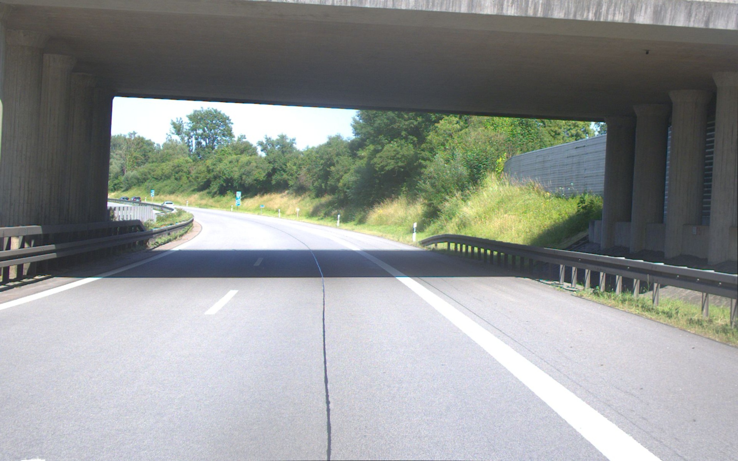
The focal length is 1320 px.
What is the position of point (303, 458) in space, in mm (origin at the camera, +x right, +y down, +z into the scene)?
(-393, 1451, 8264)

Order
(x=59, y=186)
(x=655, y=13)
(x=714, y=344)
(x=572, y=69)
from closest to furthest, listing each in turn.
(x=714, y=344), (x=655, y=13), (x=572, y=69), (x=59, y=186)

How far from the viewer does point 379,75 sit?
34.1 meters

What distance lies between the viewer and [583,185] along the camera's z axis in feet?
194

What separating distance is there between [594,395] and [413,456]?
10.6 ft

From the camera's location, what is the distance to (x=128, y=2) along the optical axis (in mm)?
24972

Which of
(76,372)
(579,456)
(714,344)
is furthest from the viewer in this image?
(714,344)

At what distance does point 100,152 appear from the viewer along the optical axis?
37.2 m

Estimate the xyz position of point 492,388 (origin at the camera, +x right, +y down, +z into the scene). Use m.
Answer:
(1.11, 1.42, 11.57)

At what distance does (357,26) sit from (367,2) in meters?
2.56

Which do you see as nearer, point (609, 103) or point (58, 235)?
point (58, 235)

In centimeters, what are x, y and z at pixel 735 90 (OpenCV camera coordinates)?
(855, -312, 3053)

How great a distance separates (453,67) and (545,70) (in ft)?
7.22

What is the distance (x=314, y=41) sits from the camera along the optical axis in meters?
28.6

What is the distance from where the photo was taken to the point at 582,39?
26585mm

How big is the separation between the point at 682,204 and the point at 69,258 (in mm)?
15688

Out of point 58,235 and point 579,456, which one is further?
point 58,235

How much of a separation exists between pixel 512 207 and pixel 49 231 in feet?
132

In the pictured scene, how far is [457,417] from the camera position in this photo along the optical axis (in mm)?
9957

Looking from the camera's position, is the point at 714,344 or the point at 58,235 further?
the point at 58,235

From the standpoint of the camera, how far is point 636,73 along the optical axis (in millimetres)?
31281

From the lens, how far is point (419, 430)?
30.5 ft

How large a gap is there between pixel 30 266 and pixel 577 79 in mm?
14122
